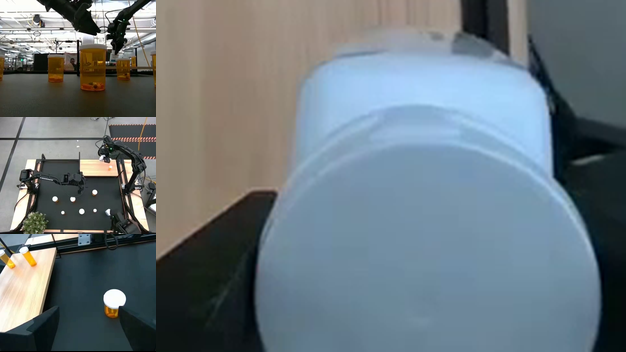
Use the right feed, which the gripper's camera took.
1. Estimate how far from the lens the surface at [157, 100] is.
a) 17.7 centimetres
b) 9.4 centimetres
a) 17.7 centimetres
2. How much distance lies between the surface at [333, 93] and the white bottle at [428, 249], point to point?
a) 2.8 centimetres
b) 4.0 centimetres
a) 2.8 centimetres
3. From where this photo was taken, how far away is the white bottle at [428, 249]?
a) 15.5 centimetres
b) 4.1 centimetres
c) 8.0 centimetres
c) 8.0 centimetres
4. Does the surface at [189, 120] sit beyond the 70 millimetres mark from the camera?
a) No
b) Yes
b) Yes
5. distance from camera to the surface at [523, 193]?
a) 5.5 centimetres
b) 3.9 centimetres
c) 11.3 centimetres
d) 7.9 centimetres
d) 7.9 centimetres
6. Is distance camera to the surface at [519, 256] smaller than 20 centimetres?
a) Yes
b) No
a) Yes
